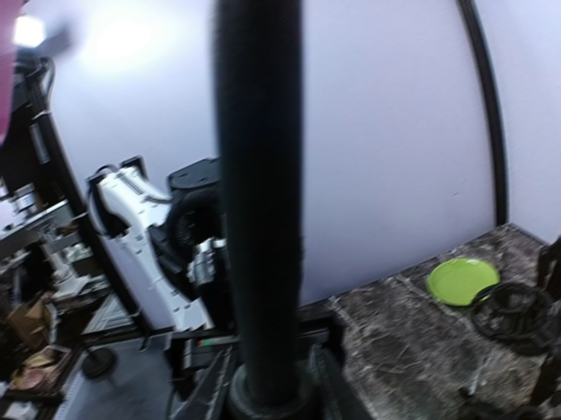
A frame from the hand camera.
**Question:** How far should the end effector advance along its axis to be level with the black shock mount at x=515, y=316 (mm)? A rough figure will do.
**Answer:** 85

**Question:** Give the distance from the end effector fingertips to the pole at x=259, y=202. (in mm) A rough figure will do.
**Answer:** 73

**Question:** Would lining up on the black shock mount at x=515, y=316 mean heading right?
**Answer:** Yep

